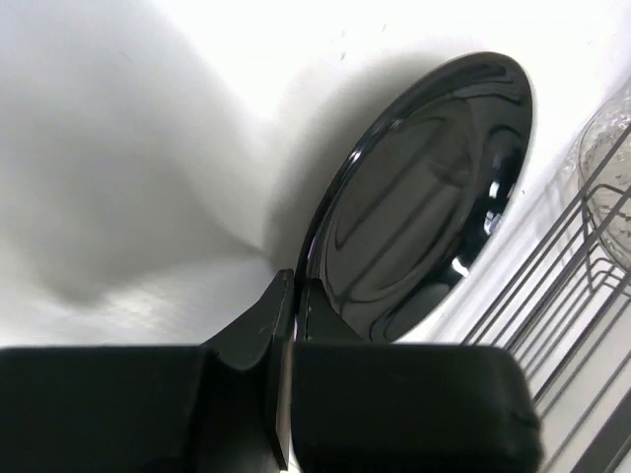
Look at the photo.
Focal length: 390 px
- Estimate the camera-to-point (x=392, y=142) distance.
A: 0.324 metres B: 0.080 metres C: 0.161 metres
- C: 0.161 metres
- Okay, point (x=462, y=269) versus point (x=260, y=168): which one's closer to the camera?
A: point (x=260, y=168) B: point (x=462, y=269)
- A: point (x=260, y=168)
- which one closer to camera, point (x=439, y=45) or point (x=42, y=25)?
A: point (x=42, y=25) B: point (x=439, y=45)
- A: point (x=42, y=25)
